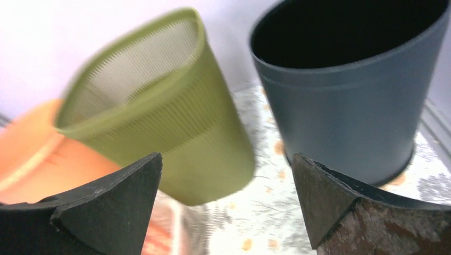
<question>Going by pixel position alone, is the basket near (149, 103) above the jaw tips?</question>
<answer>Yes.</answer>
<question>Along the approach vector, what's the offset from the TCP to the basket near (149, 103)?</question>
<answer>Counting only the direction the gripper points, the basket near (149, 103) is ahead of the jaw tips by 4.4 in.</answer>
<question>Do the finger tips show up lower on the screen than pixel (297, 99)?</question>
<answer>Yes.</answer>
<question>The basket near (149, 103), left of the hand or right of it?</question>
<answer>In the photo, the basket near (149, 103) is found to the left of the gripper.</answer>
